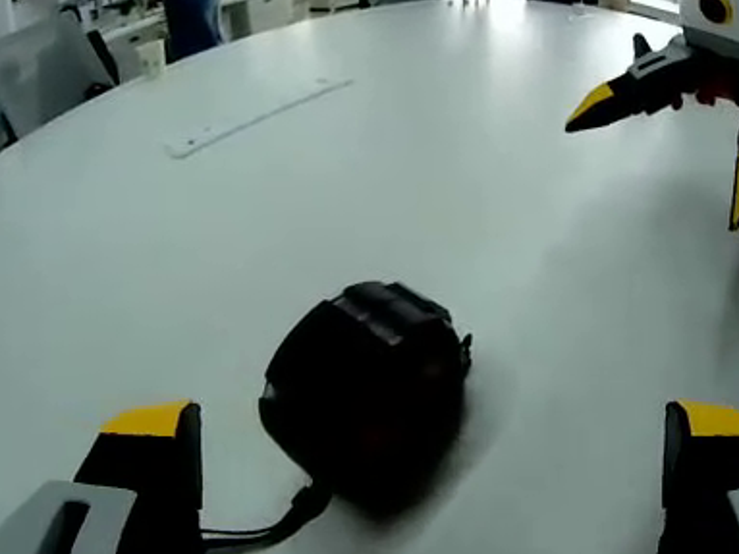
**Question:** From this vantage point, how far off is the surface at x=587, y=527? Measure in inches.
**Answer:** 5.7 in

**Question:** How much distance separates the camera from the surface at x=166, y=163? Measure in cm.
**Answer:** 44.0 cm

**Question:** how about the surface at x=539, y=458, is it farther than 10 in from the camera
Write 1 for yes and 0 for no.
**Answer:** 0

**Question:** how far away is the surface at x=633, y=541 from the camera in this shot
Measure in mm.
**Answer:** 134 mm

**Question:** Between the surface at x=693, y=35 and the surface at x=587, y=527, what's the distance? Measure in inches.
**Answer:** 12.4 in

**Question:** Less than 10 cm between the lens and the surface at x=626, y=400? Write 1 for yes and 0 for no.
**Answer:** 0

